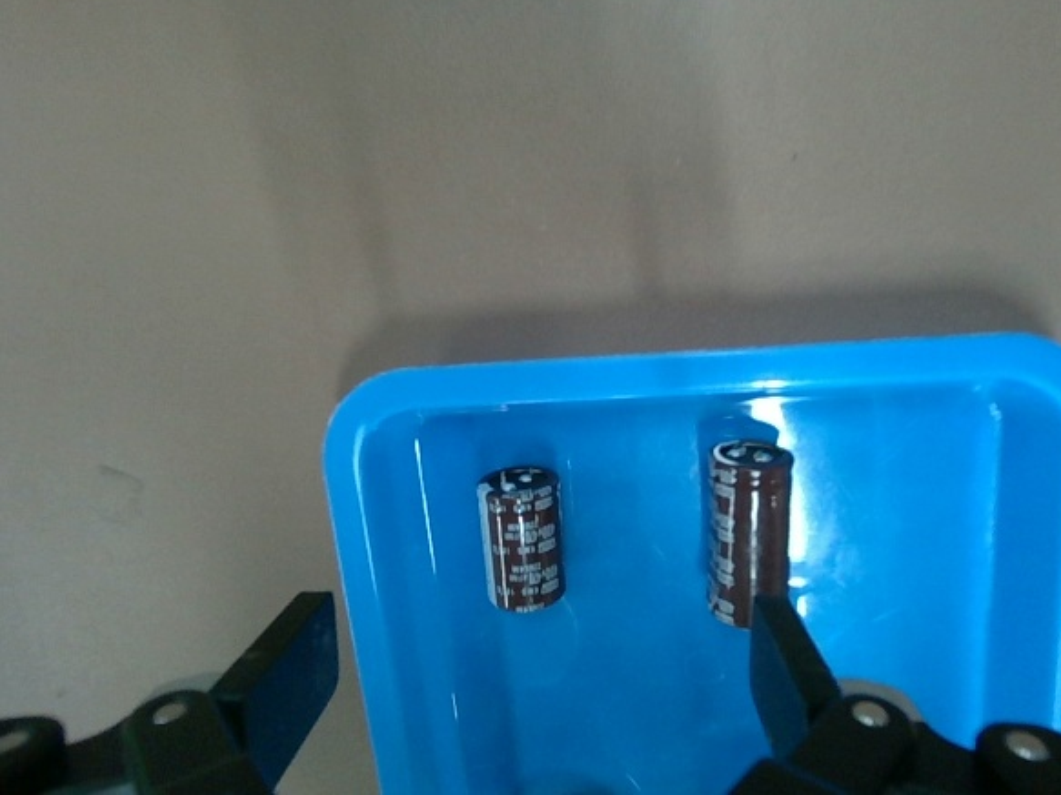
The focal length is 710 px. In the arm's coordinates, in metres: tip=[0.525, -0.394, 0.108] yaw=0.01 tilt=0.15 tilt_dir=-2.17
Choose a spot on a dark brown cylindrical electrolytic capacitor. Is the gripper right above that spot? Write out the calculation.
Dark brown cylindrical electrolytic capacitor: pixel (519, 503)
Where the gripper would land: (586, 468)
Offset right in the image: about -0.021 m
Offset up in the image: about -0.004 m
Image right, in the arm's axes = (cos(yaw), sin(yaw)) = (cos(0.01), sin(0.01)) = (1.000, 0.010)
Image up, in the arm's axes = (-sin(yaw), cos(yaw)) = (-0.010, 1.000)
Move = offset right * image right + offset up * image up = -0.021 * (1.000, 0.010) + (-0.004) * (-0.010, 1.000) = (-0.021, -0.004) m
Goal = tip + move = (0.525, -0.394) + (-0.021, -0.004) = (0.504, -0.398) m
Length of the move = sqrt((-0.021)^2 + (-0.004)^2) = 0.021 m
Lined up (within 0.02 m)? 0.021 >= 0.02, so no
